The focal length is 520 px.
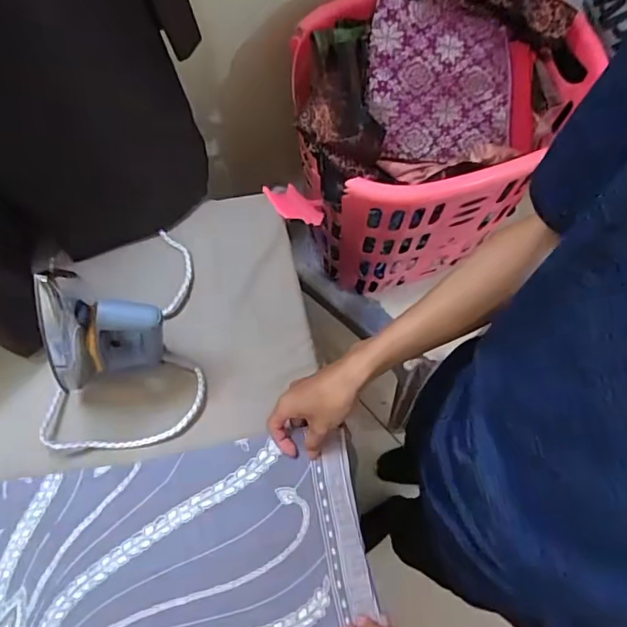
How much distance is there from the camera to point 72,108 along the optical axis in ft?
1.944

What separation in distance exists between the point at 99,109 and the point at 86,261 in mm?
185

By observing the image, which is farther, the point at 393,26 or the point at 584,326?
the point at 393,26

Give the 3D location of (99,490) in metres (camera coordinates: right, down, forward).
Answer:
(-0.234, 0.195, 0.575)

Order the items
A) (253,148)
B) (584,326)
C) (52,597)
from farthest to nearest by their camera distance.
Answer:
(253,148)
(52,597)
(584,326)

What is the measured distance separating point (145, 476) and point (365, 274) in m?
0.549

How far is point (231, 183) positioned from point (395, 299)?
0.396 m

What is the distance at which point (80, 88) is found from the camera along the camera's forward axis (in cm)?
57.7

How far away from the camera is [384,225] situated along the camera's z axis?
0.775m

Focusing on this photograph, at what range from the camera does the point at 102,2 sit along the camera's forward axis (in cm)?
50.6

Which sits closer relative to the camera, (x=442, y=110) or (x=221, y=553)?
(x=221, y=553)

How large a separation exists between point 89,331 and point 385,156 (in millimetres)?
451

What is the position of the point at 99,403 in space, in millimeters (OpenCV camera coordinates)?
(-247, 106, 612)

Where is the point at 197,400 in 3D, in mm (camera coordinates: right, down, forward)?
(-136, 104, 617)

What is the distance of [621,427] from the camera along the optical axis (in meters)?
0.297

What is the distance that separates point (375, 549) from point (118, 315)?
1057 millimetres

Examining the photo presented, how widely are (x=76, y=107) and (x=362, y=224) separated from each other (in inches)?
15.76

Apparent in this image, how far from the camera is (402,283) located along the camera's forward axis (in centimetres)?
104.7

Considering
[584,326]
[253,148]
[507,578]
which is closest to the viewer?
[584,326]

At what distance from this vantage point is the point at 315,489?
1.900 feet

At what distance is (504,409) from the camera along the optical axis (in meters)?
0.415

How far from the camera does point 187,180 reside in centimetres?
67.9

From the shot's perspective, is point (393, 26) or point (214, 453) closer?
point (214, 453)
